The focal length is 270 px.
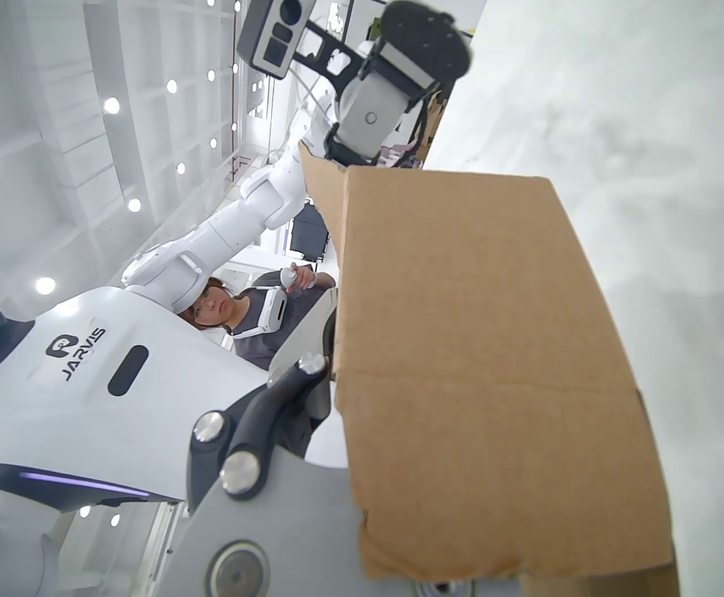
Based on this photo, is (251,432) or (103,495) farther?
(103,495)

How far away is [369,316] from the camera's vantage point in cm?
6.9

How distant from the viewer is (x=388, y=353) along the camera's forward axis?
0.06m

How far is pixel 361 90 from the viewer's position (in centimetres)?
19.8

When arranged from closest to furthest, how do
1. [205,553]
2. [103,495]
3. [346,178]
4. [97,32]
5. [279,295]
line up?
[205,553] < [346,178] < [103,495] < [279,295] < [97,32]

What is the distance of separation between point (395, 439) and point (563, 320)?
54 mm

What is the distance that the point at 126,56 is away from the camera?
3445 mm

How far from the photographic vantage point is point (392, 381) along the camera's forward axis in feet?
0.20

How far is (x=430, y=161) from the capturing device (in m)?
0.60

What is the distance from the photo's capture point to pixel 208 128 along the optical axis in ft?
18.07

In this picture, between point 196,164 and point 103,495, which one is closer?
point 103,495

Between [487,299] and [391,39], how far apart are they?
0.17m

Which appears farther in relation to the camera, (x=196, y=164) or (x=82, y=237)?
(x=196, y=164)

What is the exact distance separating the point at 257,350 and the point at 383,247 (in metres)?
0.92

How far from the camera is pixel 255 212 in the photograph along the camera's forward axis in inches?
19.53

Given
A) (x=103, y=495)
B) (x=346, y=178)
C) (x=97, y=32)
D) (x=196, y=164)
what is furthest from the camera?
(x=196, y=164)

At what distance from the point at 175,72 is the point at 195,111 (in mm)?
796

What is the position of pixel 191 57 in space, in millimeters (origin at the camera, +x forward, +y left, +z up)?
(4523, 2982, 4063)

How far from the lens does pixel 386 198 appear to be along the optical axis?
0.298 feet

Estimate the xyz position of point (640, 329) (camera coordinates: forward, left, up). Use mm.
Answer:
(178, -206, -34)

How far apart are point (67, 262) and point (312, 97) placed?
5.20 m

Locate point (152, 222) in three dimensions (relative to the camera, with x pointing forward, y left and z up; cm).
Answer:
(475.2, 374.1, 109.9)

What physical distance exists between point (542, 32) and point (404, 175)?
400 mm
